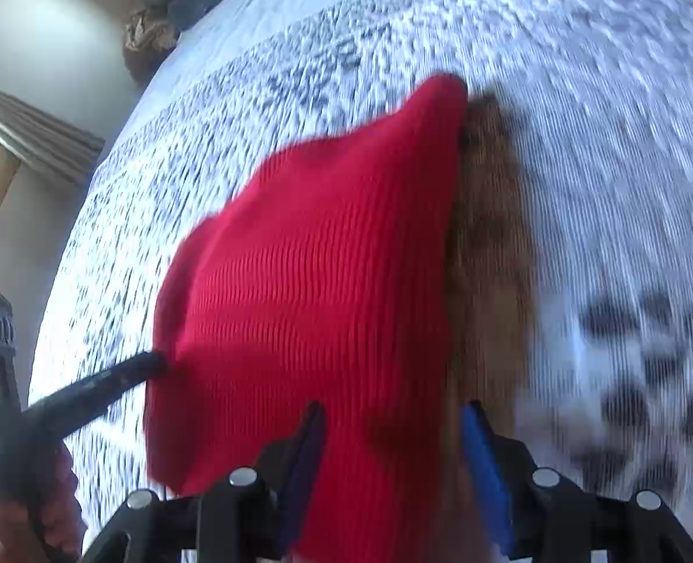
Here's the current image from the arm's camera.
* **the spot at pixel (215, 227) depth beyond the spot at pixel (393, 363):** 6.3 inches.
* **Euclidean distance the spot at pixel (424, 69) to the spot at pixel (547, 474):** 12.0 inches.
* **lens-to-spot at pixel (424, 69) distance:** 10.5 inches.
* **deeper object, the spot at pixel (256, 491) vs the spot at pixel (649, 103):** The spot at pixel (649, 103).
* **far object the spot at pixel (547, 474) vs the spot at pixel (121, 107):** The spot at pixel (121, 107).
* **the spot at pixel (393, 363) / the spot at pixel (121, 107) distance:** 78.5 inches.
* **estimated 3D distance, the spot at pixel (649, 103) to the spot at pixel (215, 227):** 12.9 inches.
